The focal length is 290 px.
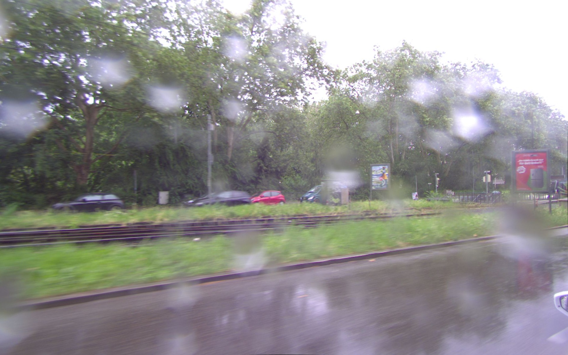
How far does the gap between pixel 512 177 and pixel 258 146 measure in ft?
72.2

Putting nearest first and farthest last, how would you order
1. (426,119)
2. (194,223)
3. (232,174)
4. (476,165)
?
(194,223)
(232,174)
(426,119)
(476,165)

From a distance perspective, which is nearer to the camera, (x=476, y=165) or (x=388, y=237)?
(x=388, y=237)

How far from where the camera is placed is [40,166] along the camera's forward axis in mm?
18481

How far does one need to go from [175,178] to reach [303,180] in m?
30.8

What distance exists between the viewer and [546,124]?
5591 centimetres

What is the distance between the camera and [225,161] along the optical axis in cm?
2862

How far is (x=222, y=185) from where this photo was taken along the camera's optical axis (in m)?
29.0

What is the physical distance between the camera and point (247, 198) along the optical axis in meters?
17.1

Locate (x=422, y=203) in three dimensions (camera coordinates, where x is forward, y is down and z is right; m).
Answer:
(22.41, 1.74, 10.52)

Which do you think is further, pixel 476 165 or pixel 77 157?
pixel 476 165

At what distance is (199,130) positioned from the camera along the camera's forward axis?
2797 centimetres

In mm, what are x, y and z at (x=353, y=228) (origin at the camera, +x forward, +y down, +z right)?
(7531, 1207, 1751)

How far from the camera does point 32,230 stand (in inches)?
364

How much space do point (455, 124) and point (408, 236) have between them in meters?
37.3

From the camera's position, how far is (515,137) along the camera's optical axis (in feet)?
154

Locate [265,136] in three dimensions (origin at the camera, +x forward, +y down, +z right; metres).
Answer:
(31.81, -4.56, -2.23)

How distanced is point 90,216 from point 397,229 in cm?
1148

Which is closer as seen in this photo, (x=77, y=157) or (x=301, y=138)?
(x=77, y=157)

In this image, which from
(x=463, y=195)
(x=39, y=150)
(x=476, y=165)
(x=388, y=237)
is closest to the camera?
(x=388, y=237)

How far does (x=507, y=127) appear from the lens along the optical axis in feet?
131

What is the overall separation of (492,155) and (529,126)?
23.6 ft

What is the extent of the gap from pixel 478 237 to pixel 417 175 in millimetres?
44102
